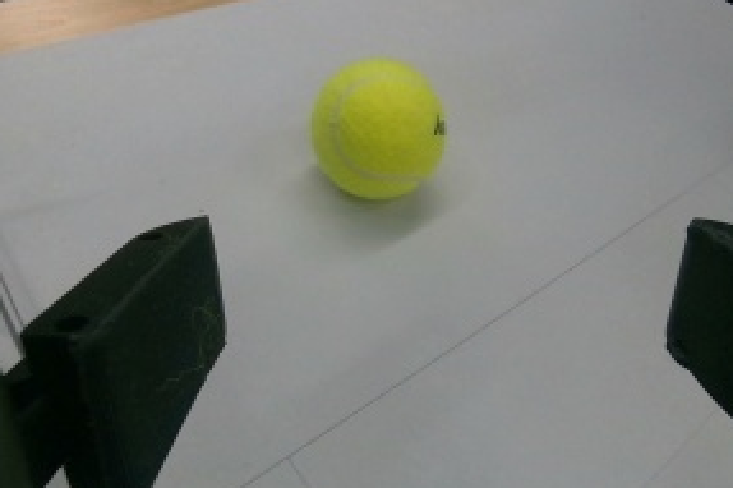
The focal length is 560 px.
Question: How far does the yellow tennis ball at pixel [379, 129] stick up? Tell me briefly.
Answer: I'd say 6.3 centimeters.

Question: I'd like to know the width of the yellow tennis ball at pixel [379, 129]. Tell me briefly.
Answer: Close to 6.2 centimeters.

